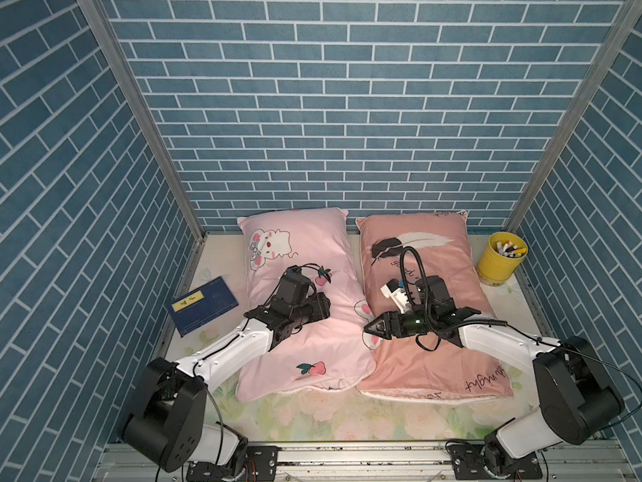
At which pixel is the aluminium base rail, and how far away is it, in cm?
(449, 478), 74.5 cm
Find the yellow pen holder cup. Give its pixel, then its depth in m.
(502, 254), 0.994 m
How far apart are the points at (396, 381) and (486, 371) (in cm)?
24.0
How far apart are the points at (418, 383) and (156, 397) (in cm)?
62.5
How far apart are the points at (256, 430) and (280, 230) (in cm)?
57.3
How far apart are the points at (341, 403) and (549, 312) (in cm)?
73.1
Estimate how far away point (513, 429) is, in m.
0.607
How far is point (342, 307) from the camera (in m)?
0.891
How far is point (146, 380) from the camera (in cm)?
44.5
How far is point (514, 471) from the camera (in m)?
0.693
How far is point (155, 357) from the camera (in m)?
0.976
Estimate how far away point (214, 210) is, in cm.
119.1
